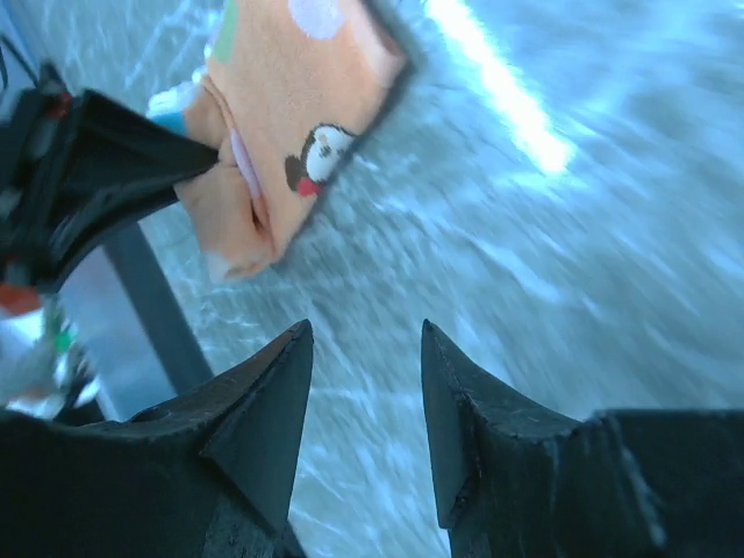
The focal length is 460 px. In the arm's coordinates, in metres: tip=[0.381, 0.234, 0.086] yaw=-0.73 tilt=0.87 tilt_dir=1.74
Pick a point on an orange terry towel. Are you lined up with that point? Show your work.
Orange terry towel: at (298, 80)
Where the gripper would land if it went straight down: (488, 271)
Offset right in the picture ≈ -0.107 m
Offset up in the picture ≈ 0.080 m
Picture right, in the arm's axes = (cos(yaw), sin(yaw)) = (cos(-0.73), sin(-0.73)) = (0.745, -0.667)
Picture up, in the arm's axes = (-sin(yaw), cos(yaw)) = (0.667, 0.745)
Move = offset right × picture right + offset up × picture up = -0.107 × (0.745, -0.667) + 0.080 × (0.667, 0.745) = (-0.026, 0.131) m
Target = tip + move = (0.381, 0.234) + (-0.026, 0.131) = (0.355, 0.365) m
Distance to move = √((-0.026)² + 0.131²) = 0.134 m
Lined up (within 0.02 m)? 0.134 ≥ 0.02, so no
